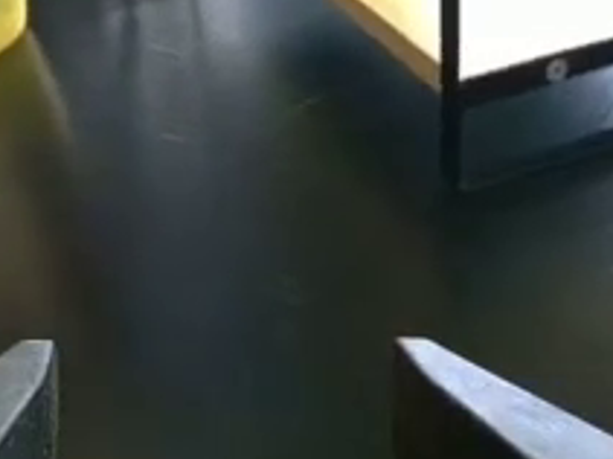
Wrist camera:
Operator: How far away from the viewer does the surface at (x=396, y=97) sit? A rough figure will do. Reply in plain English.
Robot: The camera is separated from the surface at (x=396, y=97) by 42 cm.
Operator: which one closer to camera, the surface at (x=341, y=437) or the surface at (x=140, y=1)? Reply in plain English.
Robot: Of the two, the surface at (x=341, y=437) and the surface at (x=140, y=1), the one nearest the camera is the surface at (x=341, y=437).
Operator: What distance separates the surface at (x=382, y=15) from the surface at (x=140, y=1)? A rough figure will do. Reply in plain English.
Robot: Going straight from the surface at (x=382, y=15) to the surface at (x=140, y=1) covers 23 cm.
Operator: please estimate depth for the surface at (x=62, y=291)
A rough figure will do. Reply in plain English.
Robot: Seen from the camera, the surface at (x=62, y=291) lies at a depth of 33 cm.
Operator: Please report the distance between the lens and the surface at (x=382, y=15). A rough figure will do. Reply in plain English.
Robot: The distance from the camera to the surface at (x=382, y=15) is 37 cm.
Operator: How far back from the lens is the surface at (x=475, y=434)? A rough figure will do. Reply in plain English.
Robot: The surface at (x=475, y=434) appears at a camera distance of 9 cm.
